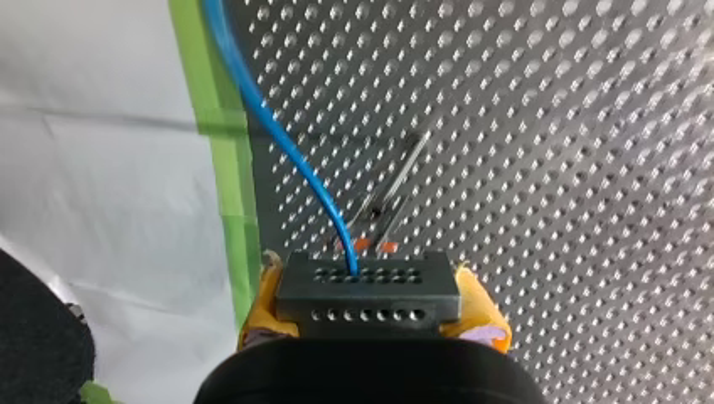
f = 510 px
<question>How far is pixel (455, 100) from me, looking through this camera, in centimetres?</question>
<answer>The camera is 37.6 centimetres from pixel (455, 100).</answer>
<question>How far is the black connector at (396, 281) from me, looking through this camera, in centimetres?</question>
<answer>The camera is 11.9 centimetres from the black connector at (396, 281).</answer>
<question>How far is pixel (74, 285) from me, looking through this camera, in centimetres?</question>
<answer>The camera is 66.9 centimetres from pixel (74, 285).</answer>
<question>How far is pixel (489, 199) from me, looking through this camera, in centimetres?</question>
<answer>The camera is 40.7 centimetres from pixel (489, 199).</answer>
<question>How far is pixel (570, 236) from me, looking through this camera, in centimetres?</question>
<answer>The camera is 39.9 centimetres from pixel (570, 236).</answer>
